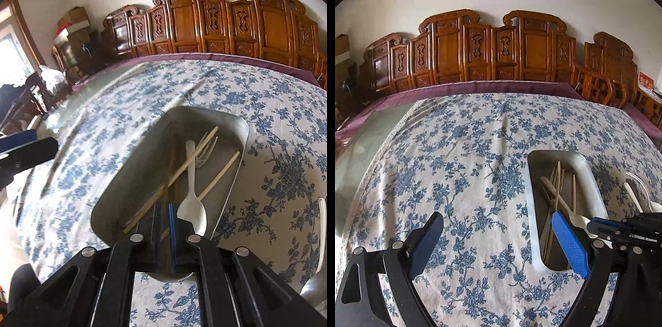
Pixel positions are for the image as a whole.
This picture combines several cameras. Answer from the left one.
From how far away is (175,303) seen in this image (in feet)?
0.378

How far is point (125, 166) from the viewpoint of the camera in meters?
0.178

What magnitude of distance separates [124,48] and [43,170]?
155.6 cm

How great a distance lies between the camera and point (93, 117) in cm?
39.5

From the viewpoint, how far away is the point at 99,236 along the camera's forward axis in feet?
0.439

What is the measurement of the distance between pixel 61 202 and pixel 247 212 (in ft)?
0.993

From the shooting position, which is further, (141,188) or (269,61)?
(269,61)

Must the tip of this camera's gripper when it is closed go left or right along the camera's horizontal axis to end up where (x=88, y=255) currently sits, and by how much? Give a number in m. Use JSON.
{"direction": "left", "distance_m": 0.040}

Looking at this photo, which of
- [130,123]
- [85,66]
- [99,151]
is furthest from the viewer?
[85,66]

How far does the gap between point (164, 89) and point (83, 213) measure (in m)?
0.352

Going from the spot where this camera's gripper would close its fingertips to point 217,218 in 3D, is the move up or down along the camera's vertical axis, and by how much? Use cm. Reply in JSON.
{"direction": "down", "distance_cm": 2.2}

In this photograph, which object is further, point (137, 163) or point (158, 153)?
point (158, 153)

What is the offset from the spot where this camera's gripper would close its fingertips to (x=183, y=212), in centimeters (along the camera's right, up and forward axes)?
(2.0, -1.1, 3.6)

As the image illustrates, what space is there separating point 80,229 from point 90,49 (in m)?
1.753

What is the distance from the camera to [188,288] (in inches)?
4.90

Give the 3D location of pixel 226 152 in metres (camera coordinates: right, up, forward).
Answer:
(0.092, 0.017, 0.213)

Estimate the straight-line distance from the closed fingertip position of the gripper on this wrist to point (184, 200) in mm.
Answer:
54

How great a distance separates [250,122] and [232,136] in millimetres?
76

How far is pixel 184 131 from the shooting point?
0.801 ft

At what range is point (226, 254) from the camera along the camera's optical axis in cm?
6.6

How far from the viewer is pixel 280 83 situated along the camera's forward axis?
314 mm

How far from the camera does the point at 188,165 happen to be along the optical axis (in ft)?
0.662

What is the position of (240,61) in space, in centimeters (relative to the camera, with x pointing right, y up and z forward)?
(47.0, 64.0, 72.0)

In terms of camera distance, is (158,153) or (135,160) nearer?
(135,160)

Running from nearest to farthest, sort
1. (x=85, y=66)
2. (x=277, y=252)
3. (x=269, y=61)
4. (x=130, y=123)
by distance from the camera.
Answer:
(x=277, y=252) < (x=130, y=123) < (x=269, y=61) < (x=85, y=66)

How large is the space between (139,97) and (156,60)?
87.2 cm

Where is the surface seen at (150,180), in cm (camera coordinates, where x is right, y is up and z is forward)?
(-1.9, -2.3, 21.8)
